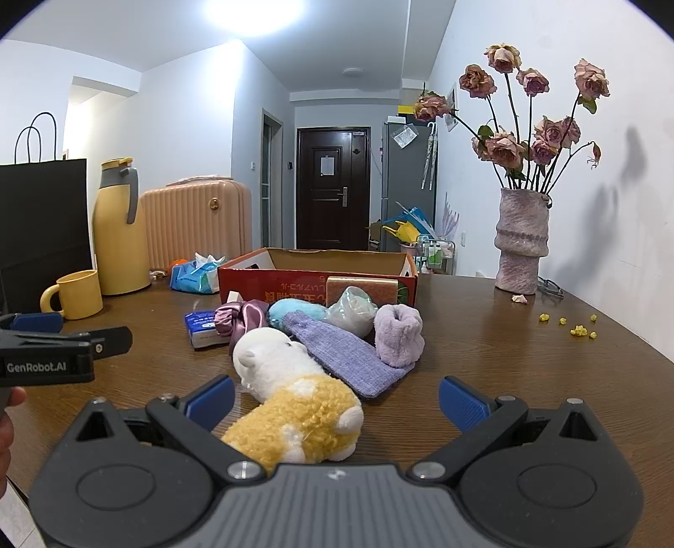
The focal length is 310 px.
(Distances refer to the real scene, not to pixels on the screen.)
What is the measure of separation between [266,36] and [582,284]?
3.38 metres

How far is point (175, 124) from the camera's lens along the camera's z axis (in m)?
2.73

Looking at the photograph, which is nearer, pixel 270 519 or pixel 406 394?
pixel 270 519

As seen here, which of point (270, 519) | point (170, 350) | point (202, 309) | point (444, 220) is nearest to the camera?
point (270, 519)

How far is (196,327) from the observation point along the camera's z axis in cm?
36.8

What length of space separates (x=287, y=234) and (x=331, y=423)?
4.62 metres

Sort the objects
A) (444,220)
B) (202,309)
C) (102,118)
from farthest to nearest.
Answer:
1. (102,118)
2. (444,220)
3. (202,309)

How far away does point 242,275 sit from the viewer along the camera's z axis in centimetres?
49.7

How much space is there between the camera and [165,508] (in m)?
0.04

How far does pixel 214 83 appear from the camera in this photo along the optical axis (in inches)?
102.10

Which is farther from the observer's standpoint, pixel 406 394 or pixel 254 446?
pixel 406 394

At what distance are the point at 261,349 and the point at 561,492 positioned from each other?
223 mm

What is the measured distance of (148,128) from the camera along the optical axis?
2.77m

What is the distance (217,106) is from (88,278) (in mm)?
2852

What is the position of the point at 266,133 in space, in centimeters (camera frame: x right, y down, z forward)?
(-91.5, -186.3, 380.2)

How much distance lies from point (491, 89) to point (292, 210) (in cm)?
449.0

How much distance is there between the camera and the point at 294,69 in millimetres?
3429

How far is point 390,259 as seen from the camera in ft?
2.21

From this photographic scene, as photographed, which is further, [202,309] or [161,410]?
[202,309]

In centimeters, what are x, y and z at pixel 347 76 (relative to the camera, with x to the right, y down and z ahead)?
(13.9, -270.6, 369.4)

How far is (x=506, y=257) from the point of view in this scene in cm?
65.5

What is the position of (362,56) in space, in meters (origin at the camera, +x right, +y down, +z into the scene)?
(0.293, -2.556, 3.040)

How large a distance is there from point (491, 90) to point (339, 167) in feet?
14.49
